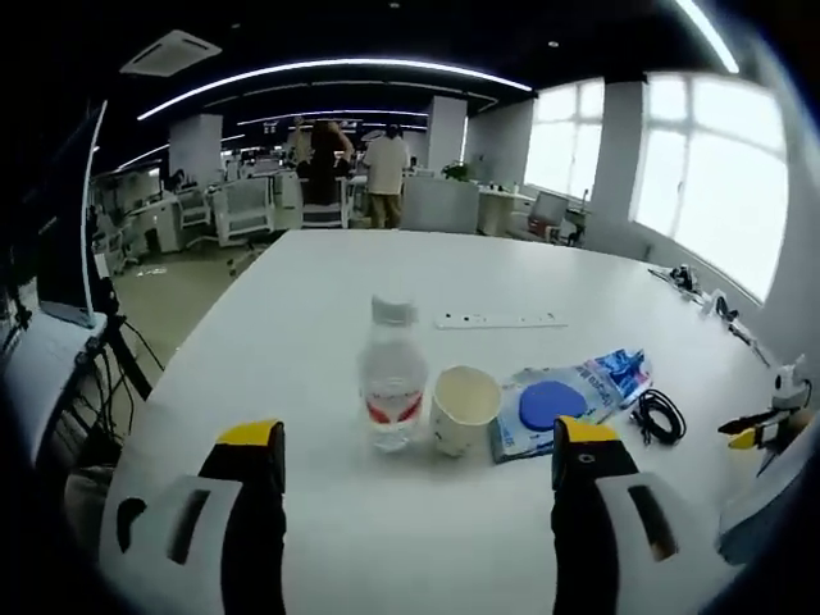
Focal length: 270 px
Would a rightward swipe starting at the bottle near column 391, row 361, as seen by the camera, head toward the blue tissue pack?
=> yes
When pixel columns are numbered from the right, which object has the smaller column index, the blue tissue pack or the paper cup?
=> the blue tissue pack
To blur out the blue lid for privacy, which half of the image can stay sharp, left or right?
=> left
Were the wrist camera rolled upside down about its lens axis, would the bottle near column 391, row 361 show up to the left or right of the blue lid?
=> right
If the camera fired its flash, would the white power strip catch more of that light than the bottle near column 391, row 361?
=> no
